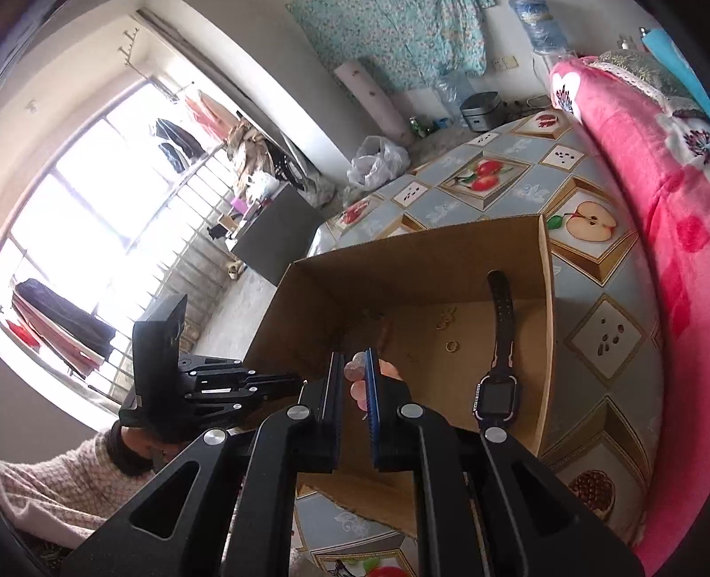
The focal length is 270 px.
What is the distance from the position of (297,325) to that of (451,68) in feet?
6.32

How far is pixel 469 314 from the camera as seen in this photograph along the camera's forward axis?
0.28 meters

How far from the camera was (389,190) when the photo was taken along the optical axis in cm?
53.8

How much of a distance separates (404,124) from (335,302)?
6.123 ft

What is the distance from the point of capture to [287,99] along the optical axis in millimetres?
1371

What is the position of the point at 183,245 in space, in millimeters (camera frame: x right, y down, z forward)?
(-1564, -449, 2157)

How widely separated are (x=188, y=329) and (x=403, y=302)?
246.5 centimetres

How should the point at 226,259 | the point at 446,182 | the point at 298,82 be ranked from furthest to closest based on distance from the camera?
1. the point at 226,259
2. the point at 298,82
3. the point at 446,182

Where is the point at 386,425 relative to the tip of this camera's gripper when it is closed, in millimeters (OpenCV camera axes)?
(9, 3, -54)

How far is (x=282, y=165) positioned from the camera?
1927mm

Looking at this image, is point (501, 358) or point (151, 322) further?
point (501, 358)

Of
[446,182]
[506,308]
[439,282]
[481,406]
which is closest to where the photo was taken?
[481,406]

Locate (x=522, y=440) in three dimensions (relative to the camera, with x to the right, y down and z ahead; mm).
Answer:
(143, 123, 171)

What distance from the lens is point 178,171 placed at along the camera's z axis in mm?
1895

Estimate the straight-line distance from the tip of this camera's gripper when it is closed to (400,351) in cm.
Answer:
18.9

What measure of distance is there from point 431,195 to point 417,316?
24.0 cm

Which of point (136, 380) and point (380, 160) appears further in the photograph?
point (380, 160)

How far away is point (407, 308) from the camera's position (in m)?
0.34

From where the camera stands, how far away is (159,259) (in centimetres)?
200.9

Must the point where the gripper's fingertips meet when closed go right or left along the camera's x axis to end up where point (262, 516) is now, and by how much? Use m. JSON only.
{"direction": "left", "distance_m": 0.020}

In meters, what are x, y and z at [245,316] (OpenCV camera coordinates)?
(-0.746, 0.161, 1.814)

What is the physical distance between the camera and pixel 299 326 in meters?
0.35

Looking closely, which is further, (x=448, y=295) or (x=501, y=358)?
(x=448, y=295)

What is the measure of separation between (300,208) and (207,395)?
5.124 ft

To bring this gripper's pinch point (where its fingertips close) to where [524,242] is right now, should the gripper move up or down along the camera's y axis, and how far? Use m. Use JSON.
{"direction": "up", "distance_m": 0.077}

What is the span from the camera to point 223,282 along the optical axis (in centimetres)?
243.8

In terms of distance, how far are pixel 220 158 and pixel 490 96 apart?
2346 millimetres
